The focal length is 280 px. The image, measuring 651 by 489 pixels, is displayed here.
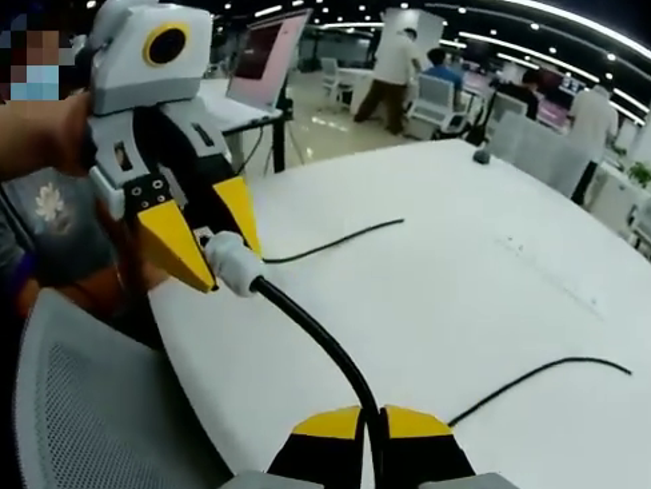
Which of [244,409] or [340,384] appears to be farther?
[340,384]

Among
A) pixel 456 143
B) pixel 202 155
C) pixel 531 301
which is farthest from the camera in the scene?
pixel 456 143

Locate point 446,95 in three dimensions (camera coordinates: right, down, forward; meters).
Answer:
(1.130, -1.510, 2.327)

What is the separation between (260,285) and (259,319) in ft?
0.788

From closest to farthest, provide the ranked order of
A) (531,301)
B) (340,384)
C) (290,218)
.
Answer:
1. (340,384)
2. (531,301)
3. (290,218)

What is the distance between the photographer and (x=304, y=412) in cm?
24.9

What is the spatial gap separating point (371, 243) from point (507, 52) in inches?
226.33

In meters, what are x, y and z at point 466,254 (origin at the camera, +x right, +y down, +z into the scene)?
(0.247, 0.014, 0.453)

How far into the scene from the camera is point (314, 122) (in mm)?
3567

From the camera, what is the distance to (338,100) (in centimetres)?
396.4

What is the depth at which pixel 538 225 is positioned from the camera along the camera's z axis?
1.854 feet

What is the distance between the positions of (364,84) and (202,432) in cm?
412.3

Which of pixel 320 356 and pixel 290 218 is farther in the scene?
pixel 290 218

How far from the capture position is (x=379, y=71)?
2959mm

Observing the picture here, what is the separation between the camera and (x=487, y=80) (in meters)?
2.715

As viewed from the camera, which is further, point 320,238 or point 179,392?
point 320,238

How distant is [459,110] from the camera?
2.636 meters

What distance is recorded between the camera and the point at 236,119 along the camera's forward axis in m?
0.537

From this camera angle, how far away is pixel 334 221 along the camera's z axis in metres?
0.510

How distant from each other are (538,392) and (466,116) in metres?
3.105

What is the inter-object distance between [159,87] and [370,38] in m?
5.749

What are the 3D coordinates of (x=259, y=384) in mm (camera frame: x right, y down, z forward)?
(-75, 147, 271)

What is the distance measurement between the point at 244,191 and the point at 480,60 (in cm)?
407.4
